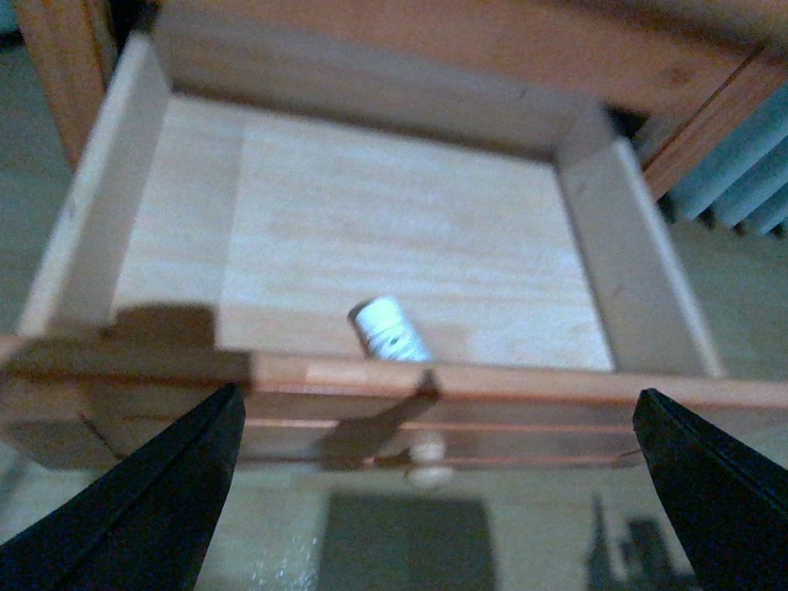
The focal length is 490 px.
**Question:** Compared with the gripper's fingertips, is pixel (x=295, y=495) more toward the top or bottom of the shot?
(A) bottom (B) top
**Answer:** A

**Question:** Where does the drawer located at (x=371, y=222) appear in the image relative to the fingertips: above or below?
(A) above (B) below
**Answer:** A

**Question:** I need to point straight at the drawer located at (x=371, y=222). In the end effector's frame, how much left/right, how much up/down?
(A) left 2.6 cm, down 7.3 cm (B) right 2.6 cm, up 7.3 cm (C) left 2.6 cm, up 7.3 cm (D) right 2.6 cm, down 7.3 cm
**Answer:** A

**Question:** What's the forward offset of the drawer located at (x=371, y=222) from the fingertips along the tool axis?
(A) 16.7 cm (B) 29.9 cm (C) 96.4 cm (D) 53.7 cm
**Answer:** B

